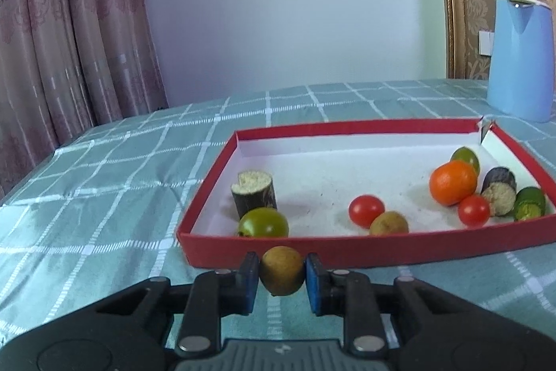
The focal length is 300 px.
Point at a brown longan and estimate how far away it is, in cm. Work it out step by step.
Location: (282, 271)
Edge pixels: (281, 246), (283, 296)
Apparent size = √((283 - 281)² + (296 - 246)²) = 50 px
Real size ≈ 2.2 cm
Distance from the camera = focal length · real size / apparent size = 300 · 2.2 / 50 = 13.2 cm
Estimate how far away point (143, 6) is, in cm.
104.2
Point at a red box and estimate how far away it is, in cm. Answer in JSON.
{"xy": [370, 249], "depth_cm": 17.4}
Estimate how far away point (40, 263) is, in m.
0.22
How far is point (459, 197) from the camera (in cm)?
21.0
